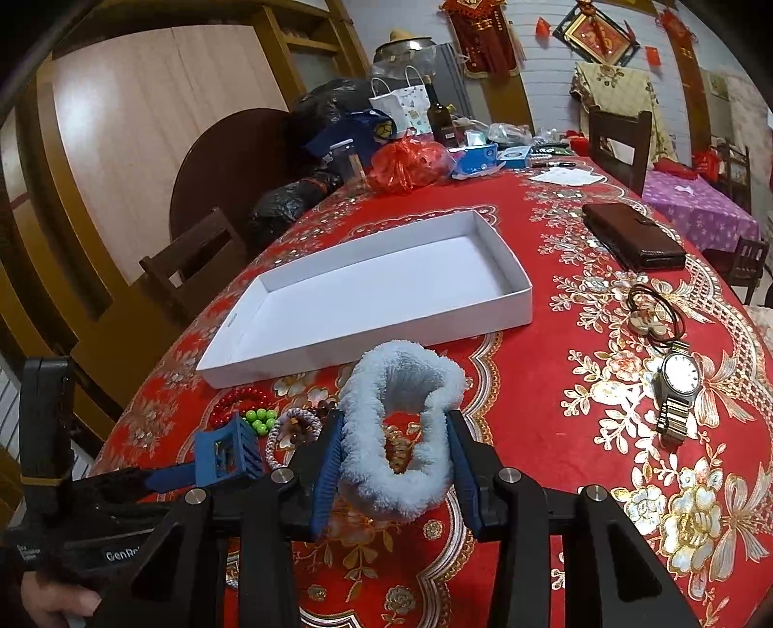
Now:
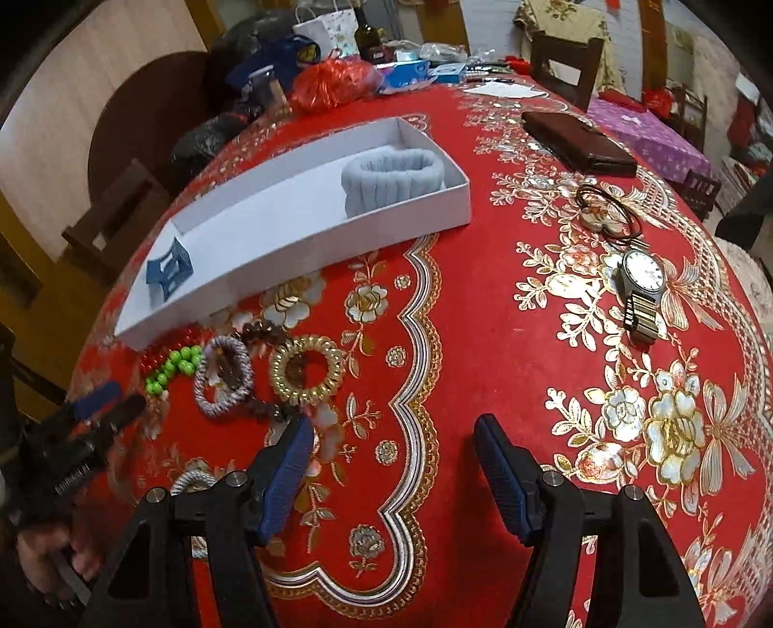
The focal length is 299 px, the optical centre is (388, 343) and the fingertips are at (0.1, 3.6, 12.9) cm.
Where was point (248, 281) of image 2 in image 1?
[326, 356]
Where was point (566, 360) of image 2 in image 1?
[600, 462]
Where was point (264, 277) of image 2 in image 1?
[343, 357]
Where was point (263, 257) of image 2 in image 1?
[342, 337]
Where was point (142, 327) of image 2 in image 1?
[223, 370]
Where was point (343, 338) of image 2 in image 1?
[409, 428]
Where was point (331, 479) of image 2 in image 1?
[381, 545]
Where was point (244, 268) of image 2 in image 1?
[324, 344]
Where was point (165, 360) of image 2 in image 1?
[240, 415]
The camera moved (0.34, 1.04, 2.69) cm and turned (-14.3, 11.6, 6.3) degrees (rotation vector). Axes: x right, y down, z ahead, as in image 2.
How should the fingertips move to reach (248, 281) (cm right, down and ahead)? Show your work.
Same point in image 1: (326, 356)
Lens distortion: too large to triangulate
Depth by eye ≈ 19.6 cm
Right of the camera ≈ -10.1 cm
Down from the camera ≈ -4.5 cm
From the fingertips = (right, down, depth) − fingertips = (-10.1, -4.5, 19.6) − (0.1, 3.6, 12.9) = (-10.2, -8.1, 6.7) cm
Between the fingers? no
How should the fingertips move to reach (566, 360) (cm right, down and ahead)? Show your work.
Same point in image 1: (600, 462)
Lens distortion: too large to triangulate
Depth by eye ≈ 13.3 cm
Right of the camera ≈ 9.1 cm
Down from the camera ≈ 0.9 cm
From the fingertips = (right, down, depth) − fingertips = (9.1, 0.9, 13.3) − (0.1, 3.6, 12.9) = (9.0, -2.7, 0.4) cm
Between the fingers? no
